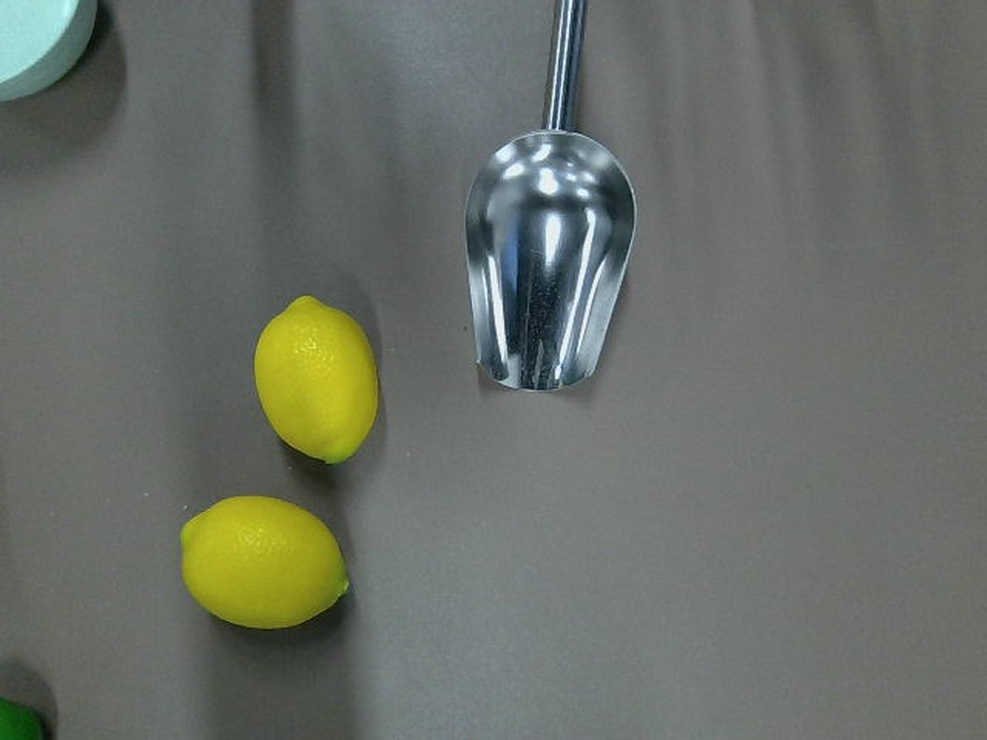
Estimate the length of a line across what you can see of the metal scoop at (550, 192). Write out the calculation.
Physical span ~ 18.4 cm
Opposite edges: (550, 65), (550, 389)
Apparent span = 389 - 65 = 324 px
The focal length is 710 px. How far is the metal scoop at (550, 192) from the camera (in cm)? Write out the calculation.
Depth = focal length * physical span / apparent span = 710 * 18.4 / 324 = 40.3 cm
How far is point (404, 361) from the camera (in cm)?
43.1
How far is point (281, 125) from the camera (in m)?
0.436
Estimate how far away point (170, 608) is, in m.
0.418
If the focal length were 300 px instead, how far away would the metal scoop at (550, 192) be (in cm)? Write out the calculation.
Depth = focal length * physical span / apparent span = 300 * 18.4 / 324 = 17.0 cm
